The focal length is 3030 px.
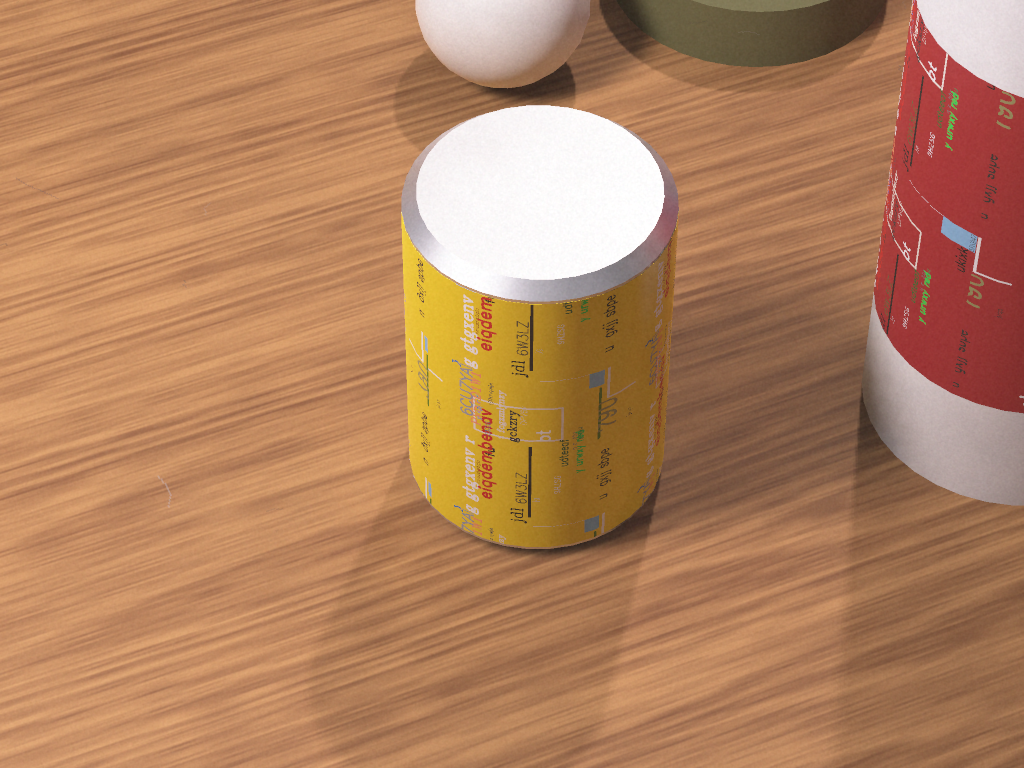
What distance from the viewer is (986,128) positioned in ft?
2.553

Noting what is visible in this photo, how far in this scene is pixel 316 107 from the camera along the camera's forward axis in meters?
0.988

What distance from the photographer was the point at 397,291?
36.71 inches

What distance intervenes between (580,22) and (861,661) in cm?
24.4

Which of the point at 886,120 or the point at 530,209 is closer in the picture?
the point at 530,209

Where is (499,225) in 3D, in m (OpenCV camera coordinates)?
(-0.003, -0.042, 0.797)

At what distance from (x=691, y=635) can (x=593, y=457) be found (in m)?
0.058

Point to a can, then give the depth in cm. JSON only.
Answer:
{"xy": [538, 323], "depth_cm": 79.0}

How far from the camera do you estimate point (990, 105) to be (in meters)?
0.772

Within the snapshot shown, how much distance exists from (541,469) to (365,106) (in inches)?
7.86

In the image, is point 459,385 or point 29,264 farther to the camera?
point 29,264

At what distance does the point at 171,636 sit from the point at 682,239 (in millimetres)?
215

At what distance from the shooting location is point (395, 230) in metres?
0.950

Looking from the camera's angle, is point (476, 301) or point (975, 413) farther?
point (975, 413)

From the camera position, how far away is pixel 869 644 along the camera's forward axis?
843 millimetres

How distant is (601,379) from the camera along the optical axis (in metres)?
0.812

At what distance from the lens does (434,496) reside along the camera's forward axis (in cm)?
86.5

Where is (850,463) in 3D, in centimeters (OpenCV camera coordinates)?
(9.9, 2.3, 88.7)
